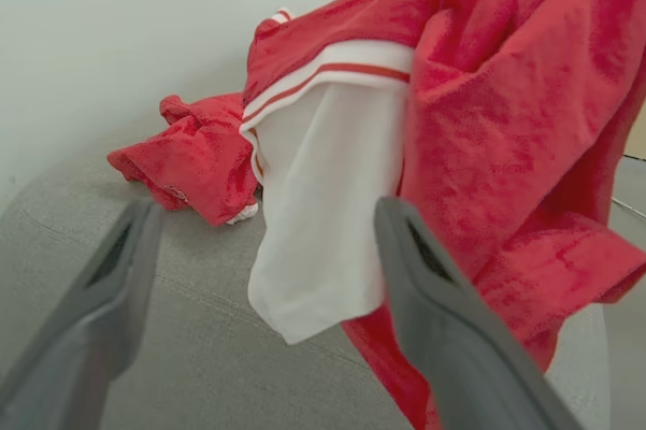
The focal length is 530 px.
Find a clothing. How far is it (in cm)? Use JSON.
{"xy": [447, 94], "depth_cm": 15.8}
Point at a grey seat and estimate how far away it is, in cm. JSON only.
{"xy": [256, 421], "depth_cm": 39.8}
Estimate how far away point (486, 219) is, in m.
0.16
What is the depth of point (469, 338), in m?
0.07
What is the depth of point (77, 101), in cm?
72.2
